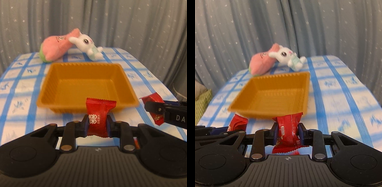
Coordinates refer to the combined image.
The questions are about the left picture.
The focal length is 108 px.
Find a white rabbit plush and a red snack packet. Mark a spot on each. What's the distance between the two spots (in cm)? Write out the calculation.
White rabbit plush: pixel (85, 43), depth ≈ 47.9 cm
Red snack packet: pixel (99, 115), depth ≈ 14.0 cm
Gap across the image ≈ 26.9 cm
Depth gap = 47.9 − 14.0 = 33.9 cm
Total distance = √(gap across the image² + depth gap²) = √(26.9² + 33.9²) = 43.3 cm
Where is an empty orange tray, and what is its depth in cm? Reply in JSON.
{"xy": [85, 86], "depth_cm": 40.2}
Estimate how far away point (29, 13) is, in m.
0.468
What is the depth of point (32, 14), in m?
0.486
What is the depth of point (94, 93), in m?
0.377
